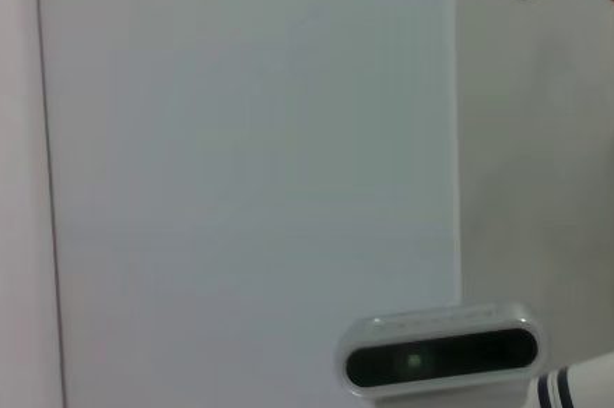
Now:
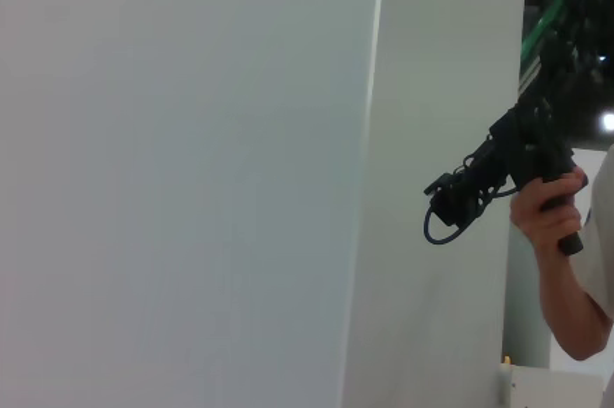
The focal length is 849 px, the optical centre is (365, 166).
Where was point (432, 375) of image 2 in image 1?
[553, 140]
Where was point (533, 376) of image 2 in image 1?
out of view
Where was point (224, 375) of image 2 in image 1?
[337, 184]
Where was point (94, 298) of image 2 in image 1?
[203, 128]
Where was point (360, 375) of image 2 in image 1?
[480, 149]
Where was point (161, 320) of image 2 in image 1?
[269, 141]
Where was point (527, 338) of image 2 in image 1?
out of view
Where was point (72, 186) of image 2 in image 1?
[159, 23]
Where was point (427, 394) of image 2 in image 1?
[549, 160]
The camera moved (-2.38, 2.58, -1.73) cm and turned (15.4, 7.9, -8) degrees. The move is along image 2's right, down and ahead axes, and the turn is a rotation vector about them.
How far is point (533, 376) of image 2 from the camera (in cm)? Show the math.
In image 1: out of view, so can't triangulate
Depth ≈ 178.6 cm
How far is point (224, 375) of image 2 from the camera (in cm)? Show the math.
In image 1: (337, 184)
Lens distortion: small
Corrected for the turn = (337, 184) rotated by (-15.4, -7.9, 8) degrees = (195, 408)
Parallax in y = 408 − 375 = 33 px
Pixels from centre = 408 − 166 = 242 px
Depth = (focal length × move down − pixels from centre × move ahead) / parallax = (849 × 2.58 − 242 × (-1.73)) / 33 = (2190.42 − (-418.66)) / 33 = 2609.08 / 33 = 79.1 cm
